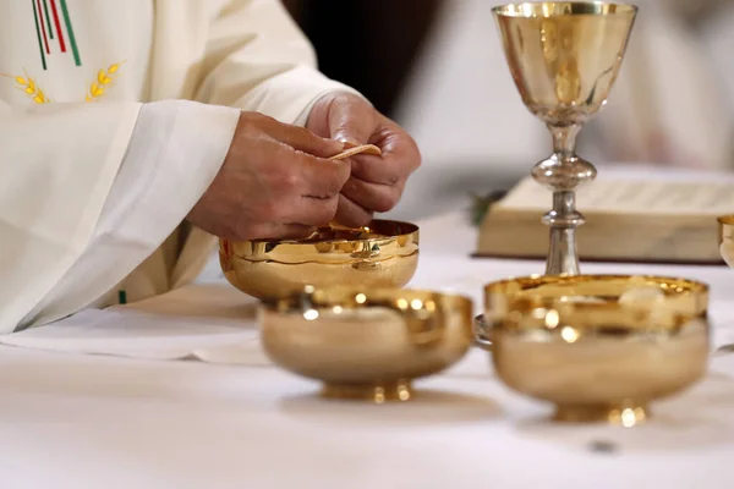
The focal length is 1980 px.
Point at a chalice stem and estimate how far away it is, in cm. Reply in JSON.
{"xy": [563, 198], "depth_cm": 147.1}
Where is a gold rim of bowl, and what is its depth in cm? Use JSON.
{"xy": [595, 314], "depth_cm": 115.3}
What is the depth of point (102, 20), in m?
1.758
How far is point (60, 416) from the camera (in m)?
1.207
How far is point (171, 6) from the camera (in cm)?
185.3
